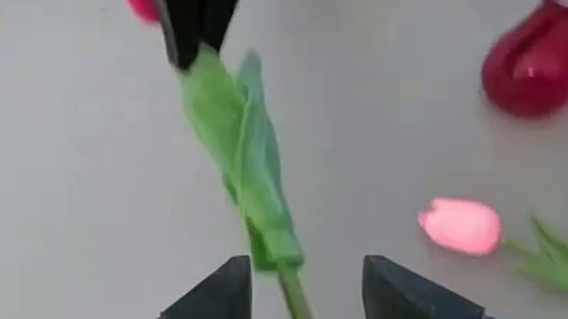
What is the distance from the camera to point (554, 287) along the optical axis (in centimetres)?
28.7

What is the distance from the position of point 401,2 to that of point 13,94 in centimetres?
36.3

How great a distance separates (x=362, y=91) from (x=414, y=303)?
0.316 m

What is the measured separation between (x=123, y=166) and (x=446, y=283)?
0.844ft

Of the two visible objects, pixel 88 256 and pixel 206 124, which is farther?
pixel 88 256

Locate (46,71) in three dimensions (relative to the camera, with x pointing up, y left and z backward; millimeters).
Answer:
(83, 225, -441)

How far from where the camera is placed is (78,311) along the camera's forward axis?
12.43 inches

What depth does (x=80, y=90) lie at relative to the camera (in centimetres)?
42.3

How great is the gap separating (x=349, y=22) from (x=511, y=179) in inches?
7.50

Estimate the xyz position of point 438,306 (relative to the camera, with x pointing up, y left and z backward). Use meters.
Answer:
(-0.025, -0.026, -0.077)

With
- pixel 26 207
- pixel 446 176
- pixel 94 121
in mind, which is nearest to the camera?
pixel 446 176

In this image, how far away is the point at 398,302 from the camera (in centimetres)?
8.3

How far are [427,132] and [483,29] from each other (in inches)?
4.37

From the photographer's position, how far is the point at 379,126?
0.363 meters

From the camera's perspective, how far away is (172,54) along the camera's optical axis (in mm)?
142

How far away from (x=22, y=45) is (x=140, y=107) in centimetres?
16.5

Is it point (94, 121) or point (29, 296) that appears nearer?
point (29, 296)

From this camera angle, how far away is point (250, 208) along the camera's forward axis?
0.373 ft

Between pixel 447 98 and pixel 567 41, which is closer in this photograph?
pixel 567 41

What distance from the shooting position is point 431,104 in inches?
14.47

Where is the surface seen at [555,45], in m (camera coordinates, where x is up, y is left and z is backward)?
(0.073, -0.176, -0.316)

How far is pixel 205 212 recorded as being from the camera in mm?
343

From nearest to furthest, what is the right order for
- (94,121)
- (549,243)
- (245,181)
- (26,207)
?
(245,181), (549,243), (26,207), (94,121)
